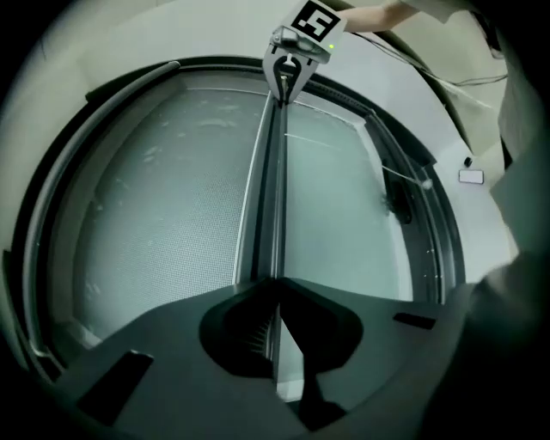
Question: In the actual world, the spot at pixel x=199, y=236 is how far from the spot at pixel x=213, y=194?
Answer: Looks like 6.4 cm.

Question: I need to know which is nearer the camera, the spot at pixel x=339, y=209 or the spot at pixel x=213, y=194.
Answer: That's the spot at pixel x=213, y=194.

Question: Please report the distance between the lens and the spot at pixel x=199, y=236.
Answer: Around 15.7 cm.

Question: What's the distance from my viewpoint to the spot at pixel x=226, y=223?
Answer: Its depth is about 17.1 cm.

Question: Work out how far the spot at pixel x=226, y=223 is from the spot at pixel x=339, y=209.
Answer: Looks like 19.5 cm.

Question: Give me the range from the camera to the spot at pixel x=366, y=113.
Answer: Maybe 36.2 cm.

